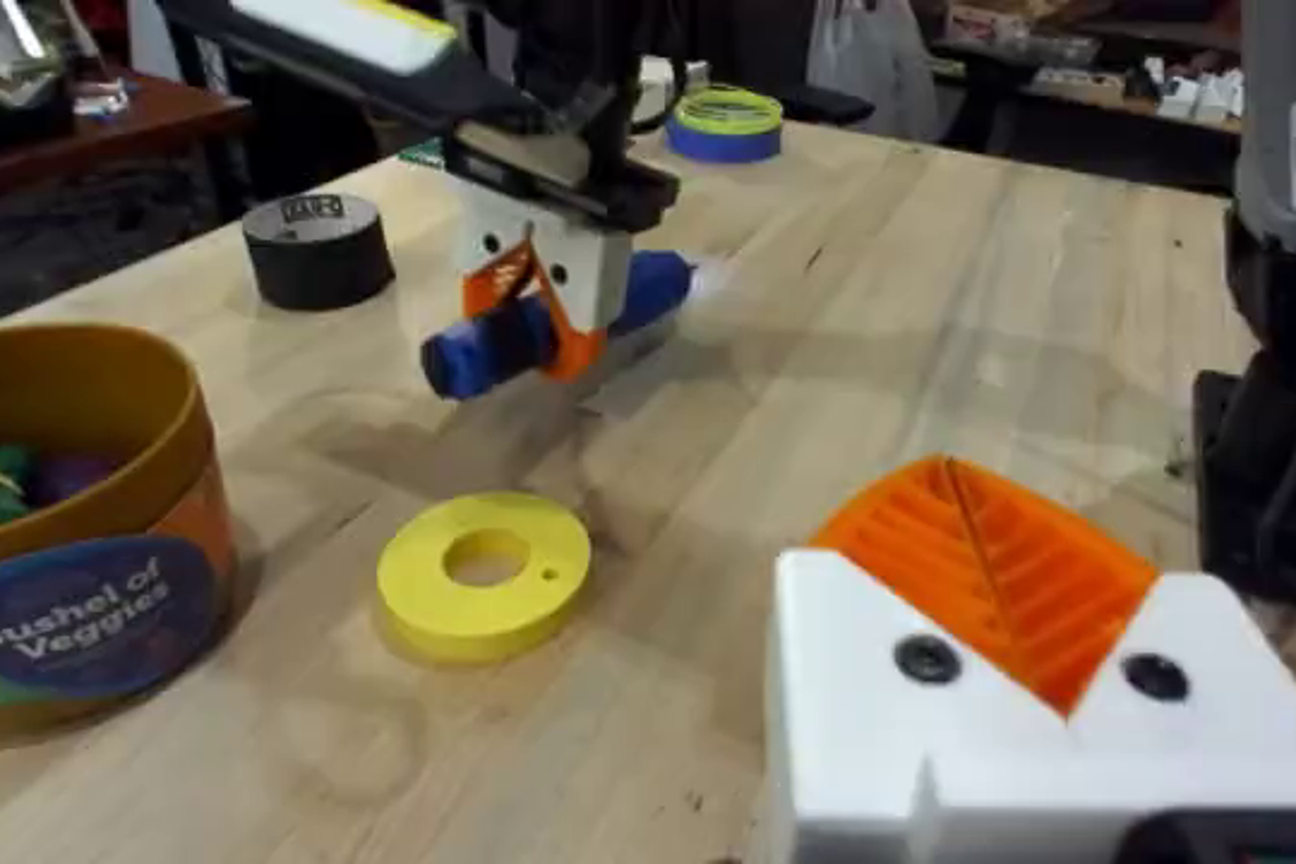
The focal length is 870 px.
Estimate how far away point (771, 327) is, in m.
0.59
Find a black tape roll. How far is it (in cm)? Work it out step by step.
Location: (310, 246)
Opposite edges: (254, 268), (381, 234)
Apparent size = √((381 − 254)² + (268 − 234)²) = 131 px
Actual size ≈ 8.1 cm
Distance from the camera = focal length × actual size ÷ apparent size = 870 × 8.1 ÷ 131 = 53.8 cm
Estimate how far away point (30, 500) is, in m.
0.33
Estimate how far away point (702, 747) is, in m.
0.32
